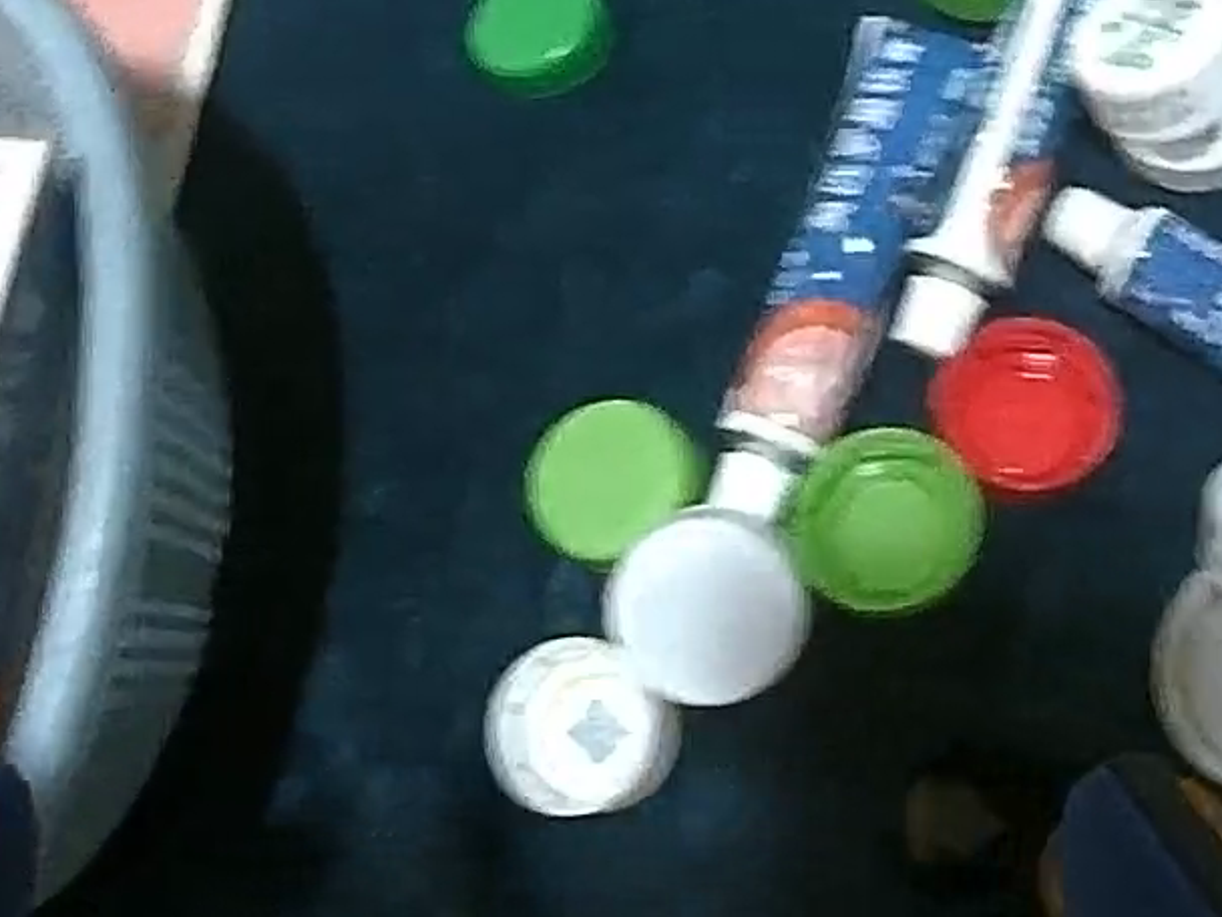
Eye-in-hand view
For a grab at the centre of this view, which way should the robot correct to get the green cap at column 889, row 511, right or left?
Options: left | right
right
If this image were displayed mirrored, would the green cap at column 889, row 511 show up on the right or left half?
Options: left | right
left
